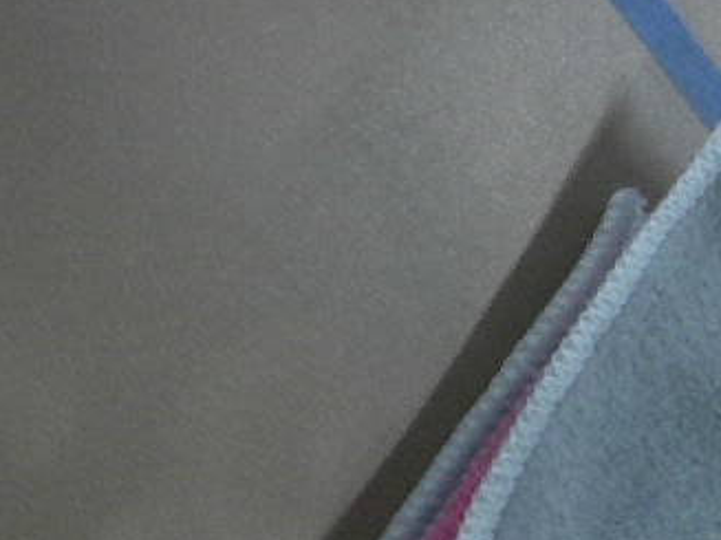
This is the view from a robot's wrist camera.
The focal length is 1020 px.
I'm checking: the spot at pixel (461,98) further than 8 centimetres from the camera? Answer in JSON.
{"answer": true}
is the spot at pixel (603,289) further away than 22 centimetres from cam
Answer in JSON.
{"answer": false}
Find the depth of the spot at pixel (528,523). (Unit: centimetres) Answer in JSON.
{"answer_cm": 17.2}
